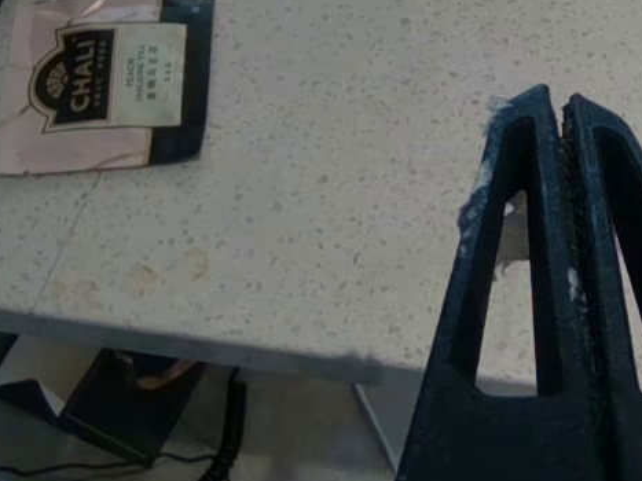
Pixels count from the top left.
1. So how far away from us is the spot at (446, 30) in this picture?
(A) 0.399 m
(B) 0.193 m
(A) 0.399 m
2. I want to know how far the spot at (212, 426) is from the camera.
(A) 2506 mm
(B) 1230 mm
(B) 1230 mm
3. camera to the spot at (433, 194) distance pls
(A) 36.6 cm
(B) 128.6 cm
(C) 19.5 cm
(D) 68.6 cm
(A) 36.6 cm
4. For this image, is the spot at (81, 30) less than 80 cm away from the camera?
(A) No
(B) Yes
(B) Yes
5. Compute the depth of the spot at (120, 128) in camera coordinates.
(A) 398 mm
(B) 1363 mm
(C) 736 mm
(A) 398 mm
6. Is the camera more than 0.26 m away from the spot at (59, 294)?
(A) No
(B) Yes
(B) Yes
